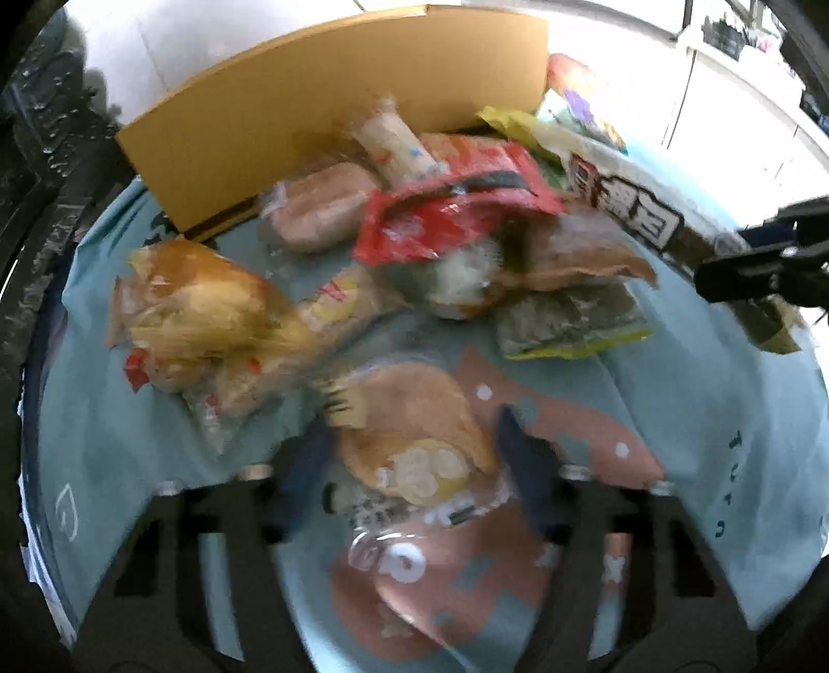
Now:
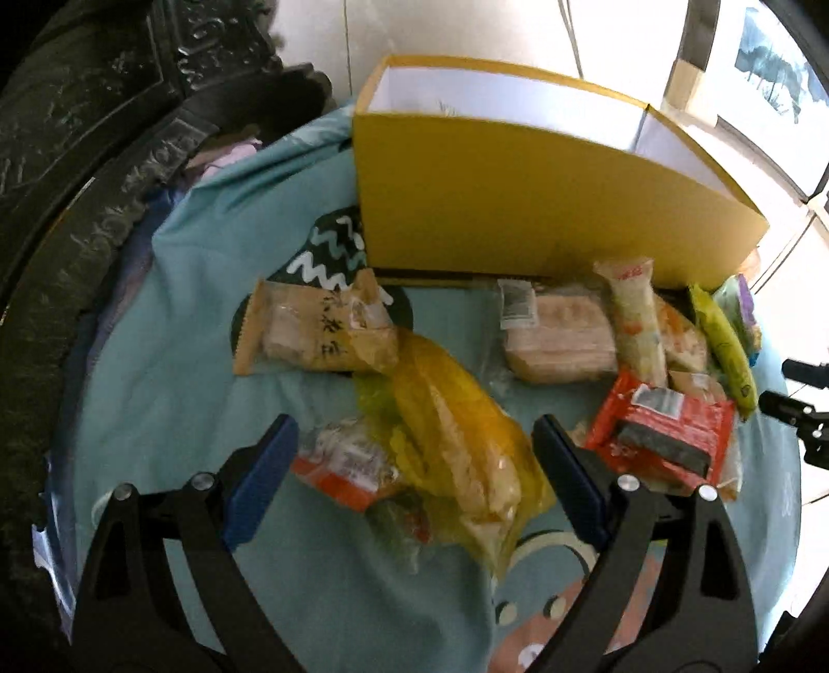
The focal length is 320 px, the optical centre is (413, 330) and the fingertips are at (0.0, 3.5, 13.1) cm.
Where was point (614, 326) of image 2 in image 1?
[375, 171]
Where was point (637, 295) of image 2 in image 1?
[376, 130]
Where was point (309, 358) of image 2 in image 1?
[145, 313]
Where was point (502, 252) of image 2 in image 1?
[264, 164]
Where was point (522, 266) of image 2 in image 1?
[284, 168]
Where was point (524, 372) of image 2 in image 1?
[285, 242]
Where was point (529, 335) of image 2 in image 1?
[279, 212]
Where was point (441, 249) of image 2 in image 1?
[216, 191]
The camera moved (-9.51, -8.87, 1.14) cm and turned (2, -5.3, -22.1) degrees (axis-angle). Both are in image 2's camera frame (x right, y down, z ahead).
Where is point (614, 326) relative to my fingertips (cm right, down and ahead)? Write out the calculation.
Match in image 1: (375, 171)
Lens distortion: too large to triangulate
Estimated depth ≈ 16.6 cm
Right of the camera ≈ 12.1 cm
Down from the camera ≈ -0.2 cm
Offset = (right, down, depth) - fingertips = (12.1, -0.2, 16.6) - (0.0, 3.5, 13.1) = (12.1, -3.7, 3.5) cm
Between the fingers? no
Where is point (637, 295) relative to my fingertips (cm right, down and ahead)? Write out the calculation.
Match in image 1: (376, 130)
Lens distortion: too large to triangulate
Estimated depth ≈ 15.7 cm
Right of the camera ≈ 13.4 cm
Down from the camera ≈ -2.1 cm
Offset = (right, down, depth) - fingertips = (13.4, -2.1, 15.7) - (0.0, 3.5, 13.1) = (13.4, -5.6, 2.6) cm
Between the fingers? no
